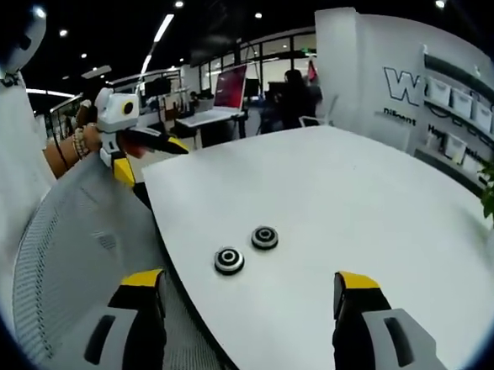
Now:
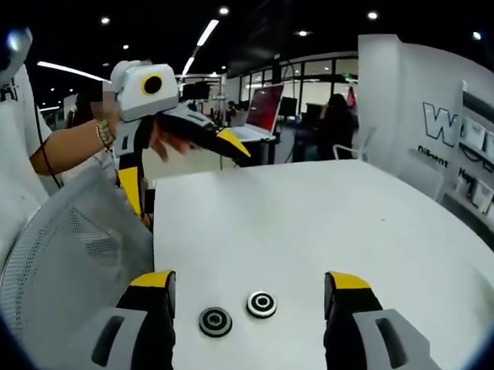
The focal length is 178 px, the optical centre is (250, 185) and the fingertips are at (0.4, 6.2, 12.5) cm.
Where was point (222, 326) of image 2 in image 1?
[235, 261]
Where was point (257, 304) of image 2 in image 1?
[261, 236]
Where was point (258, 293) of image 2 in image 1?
[260, 228]
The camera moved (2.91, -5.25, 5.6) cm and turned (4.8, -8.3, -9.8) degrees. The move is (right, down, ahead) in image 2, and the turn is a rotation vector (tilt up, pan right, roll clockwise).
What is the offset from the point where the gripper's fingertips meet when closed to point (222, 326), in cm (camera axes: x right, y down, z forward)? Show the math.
Match in image 1: (235, 261)
Lens distortion: too large to triangulate
Depth ~ 16.9 cm
Right of the camera ~ -3.5 cm
Down from the camera ~ 17.4 cm
Offset = (right, down, depth) - fingertips = (-3.5, 17.4, 16.9) - (0.4, 6.2, 12.5) = (-3.9, 11.2, 4.4) cm
Is that point where the fingertips would close? no
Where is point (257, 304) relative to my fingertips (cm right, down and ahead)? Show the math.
Match in image 1: (261, 236)
Lens distortion: too large to triangulate
Depth ~ 20.0 cm
Right of the camera ~ 1.0 cm
Down from the camera ~ 15.9 cm
Offset = (right, down, depth) - fingertips = (1.0, 15.9, 20.0) - (0.4, 6.2, 12.5) = (0.6, 9.7, 7.5) cm
Is that point where the fingertips would close? no
